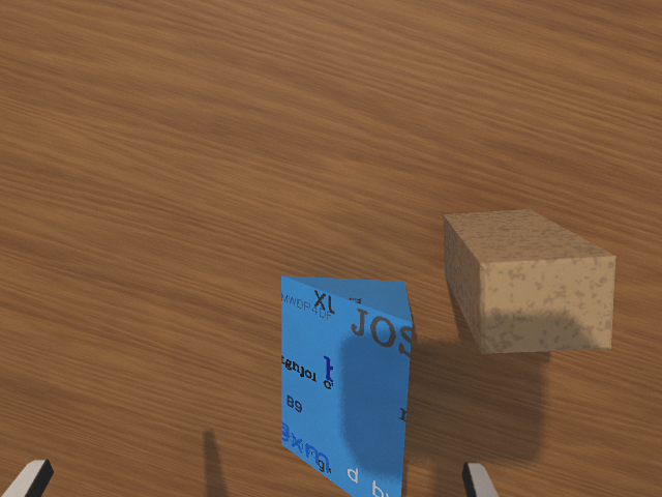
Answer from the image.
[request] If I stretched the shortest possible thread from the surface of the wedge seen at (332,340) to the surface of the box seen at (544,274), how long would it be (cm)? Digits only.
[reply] 1.4
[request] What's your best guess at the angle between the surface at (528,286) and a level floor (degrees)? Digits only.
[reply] 0
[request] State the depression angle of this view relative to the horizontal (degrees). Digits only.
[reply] 75
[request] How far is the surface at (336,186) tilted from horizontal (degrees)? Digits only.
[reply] 0
